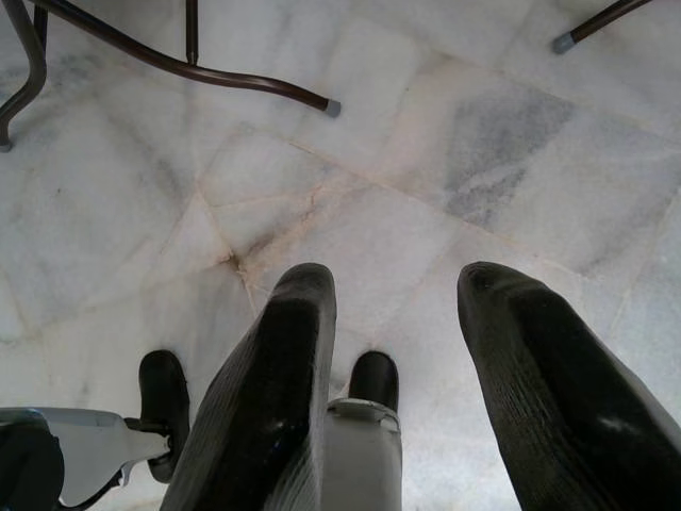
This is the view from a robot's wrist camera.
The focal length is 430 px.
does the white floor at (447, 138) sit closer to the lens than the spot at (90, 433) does no
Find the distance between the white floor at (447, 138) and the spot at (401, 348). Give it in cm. Approximately 34 cm.
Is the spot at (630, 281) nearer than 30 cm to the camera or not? no
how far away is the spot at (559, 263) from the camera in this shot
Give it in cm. Maybe 65 cm.
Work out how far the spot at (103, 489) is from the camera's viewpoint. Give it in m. About 0.43 m from the camera.
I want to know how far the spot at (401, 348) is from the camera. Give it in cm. 65 cm.
